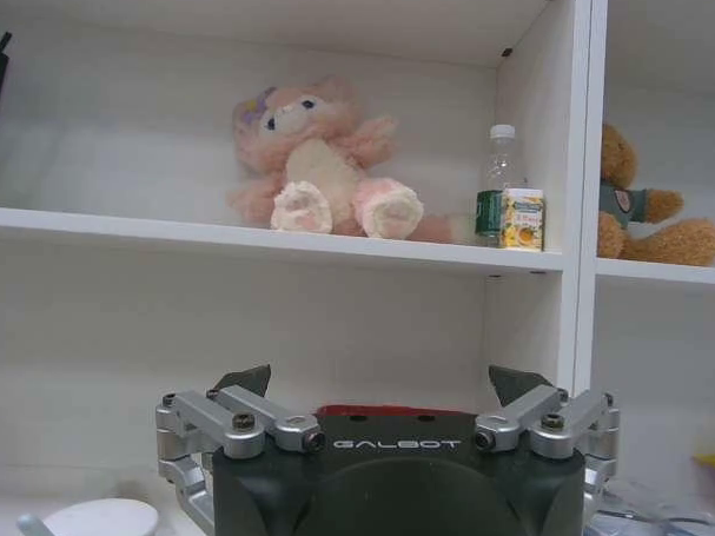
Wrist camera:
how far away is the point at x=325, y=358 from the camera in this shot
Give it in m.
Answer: I'd estimate 0.707 m.
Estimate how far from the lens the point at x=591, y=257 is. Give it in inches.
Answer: It's roughly 19.7 in from the lens.
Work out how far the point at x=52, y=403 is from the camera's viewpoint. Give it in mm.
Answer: I'd say 675 mm.
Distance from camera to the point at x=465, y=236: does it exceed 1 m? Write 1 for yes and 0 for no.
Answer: 0
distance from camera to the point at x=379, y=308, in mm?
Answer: Close to 717 mm.
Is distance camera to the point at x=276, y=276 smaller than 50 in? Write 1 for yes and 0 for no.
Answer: 1
